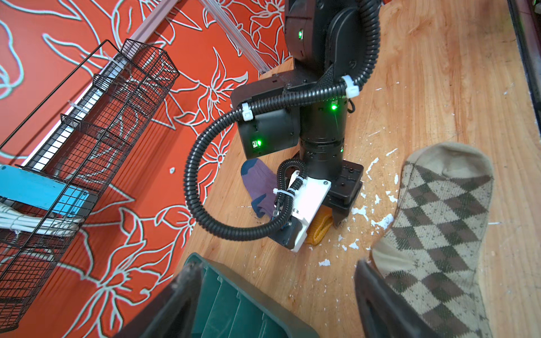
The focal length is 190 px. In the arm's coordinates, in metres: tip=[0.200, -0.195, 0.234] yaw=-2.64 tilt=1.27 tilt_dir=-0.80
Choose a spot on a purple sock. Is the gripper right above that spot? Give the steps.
Purple sock: at (258, 176)
Going straight down, the gripper lands at: (395, 306)
Offset right in the image ~ -0.224 m
Offset up in the image ~ 0.277 m
Image right, in the arm's axes = (cos(yaw), sin(yaw)) = (cos(-2.64), sin(-2.64)) = (-0.877, -0.481)
Image up, in the arm's axes = (-sin(yaw), cos(yaw)) = (0.481, -0.877)
Move = offset right * image right + offset up * image up = -0.224 * (-0.877, -0.481) + 0.277 * (0.481, -0.877) = (0.330, -0.135) m
Target = tip + move = (0.200, -0.195) + (0.330, -0.135) = (0.530, -0.330) m
Distance to move = sqrt(0.330**2 + (-0.135)**2) = 0.357 m
Lined up (within 0.02 m)? 0.357 >= 0.02, so no
